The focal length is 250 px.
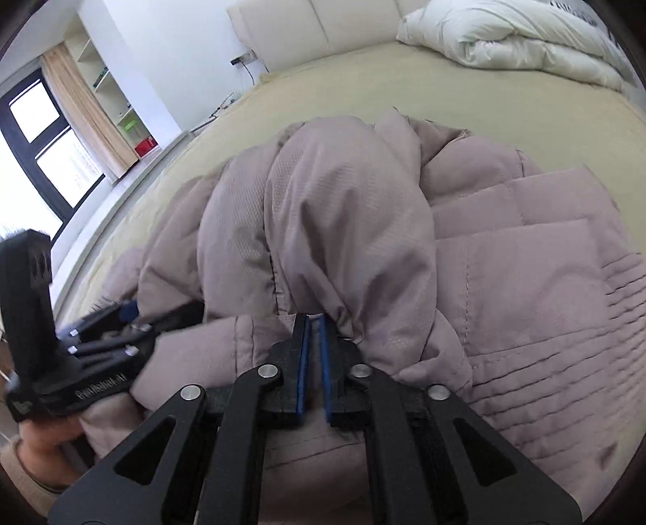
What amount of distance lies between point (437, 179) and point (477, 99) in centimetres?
42.4

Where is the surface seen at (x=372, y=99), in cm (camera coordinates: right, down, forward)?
(12.9, -38.6, 46.7)

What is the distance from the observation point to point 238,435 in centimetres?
5.2

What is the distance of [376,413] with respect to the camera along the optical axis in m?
0.06

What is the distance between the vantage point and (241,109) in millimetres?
895

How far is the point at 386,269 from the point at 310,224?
0.128 ft

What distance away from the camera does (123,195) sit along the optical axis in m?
1.16

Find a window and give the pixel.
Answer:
(44, 153)

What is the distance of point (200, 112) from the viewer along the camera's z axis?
1626 millimetres

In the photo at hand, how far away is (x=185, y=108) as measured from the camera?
1.49 m

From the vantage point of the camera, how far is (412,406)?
66mm

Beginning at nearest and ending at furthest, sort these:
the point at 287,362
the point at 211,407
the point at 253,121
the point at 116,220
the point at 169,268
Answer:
1. the point at 211,407
2. the point at 287,362
3. the point at 169,268
4. the point at 253,121
5. the point at 116,220

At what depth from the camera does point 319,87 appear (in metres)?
0.69

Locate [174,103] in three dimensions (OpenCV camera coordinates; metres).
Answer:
(-1.104, -1.281, 1.395)

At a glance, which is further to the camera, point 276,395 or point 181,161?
point 181,161

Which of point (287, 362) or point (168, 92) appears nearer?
point (287, 362)

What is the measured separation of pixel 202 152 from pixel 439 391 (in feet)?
2.65

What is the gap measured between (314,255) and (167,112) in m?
2.08
